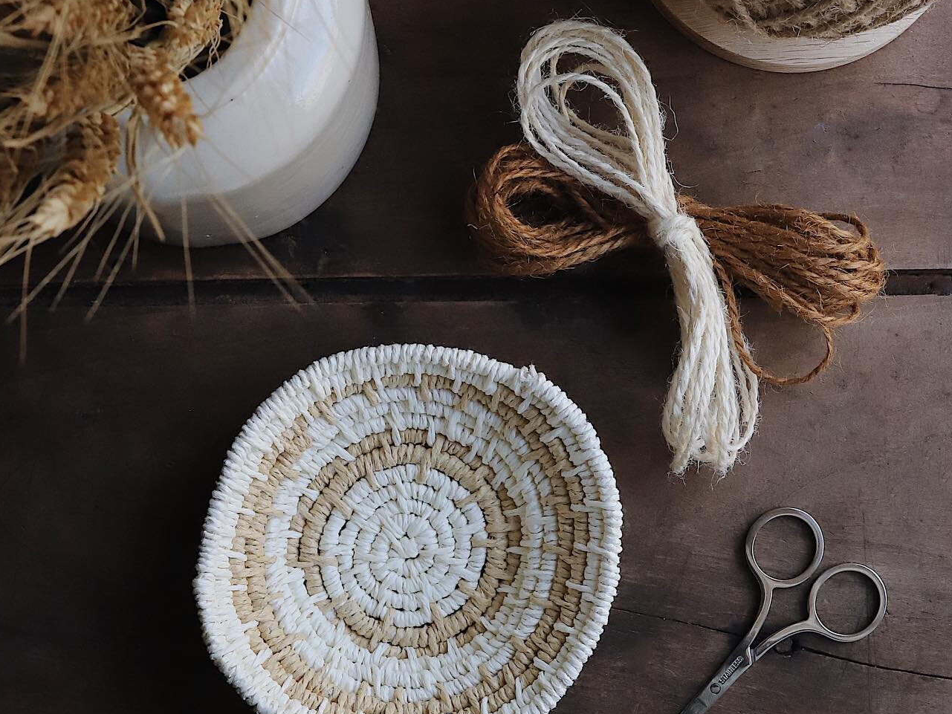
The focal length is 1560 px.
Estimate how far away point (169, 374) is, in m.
0.540
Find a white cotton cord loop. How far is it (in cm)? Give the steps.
Pixel: (647, 192)
Edges: (562, 20), (736, 457)
Span in the image = sqrt((736 - 562)^2 + (457 - 20)^2) = 470 px
Actual span ≈ 15.5 cm
Depth = focal length * actual span / span in the image = 1560 * 15.5 / 470 = 51.4 cm
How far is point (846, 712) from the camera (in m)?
0.539
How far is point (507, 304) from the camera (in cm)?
54.4
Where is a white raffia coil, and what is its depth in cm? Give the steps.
Pixel: (409, 553)
Edges: (248, 698), (574, 405)
Span in the image = sqrt((574 - 248)^2 + (698 - 405)^2) = 438 px
Actual span ≈ 14.7 cm
Depth = focal length * actual span / span in the image = 1560 * 14.7 / 438 = 52.4 cm
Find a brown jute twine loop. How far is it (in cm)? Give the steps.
Pixel: (734, 237)
Edges: (469, 197), (878, 289)
Span in the image = sqrt((878 - 469)^2 + (289 - 197)^2) = 419 px
Actual span ≈ 14.0 cm
Depth = focal length * actual span / span in the image = 1560 * 14.0 / 419 = 52.1 cm
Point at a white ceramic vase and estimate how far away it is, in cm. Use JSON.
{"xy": [274, 108], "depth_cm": 44.9}
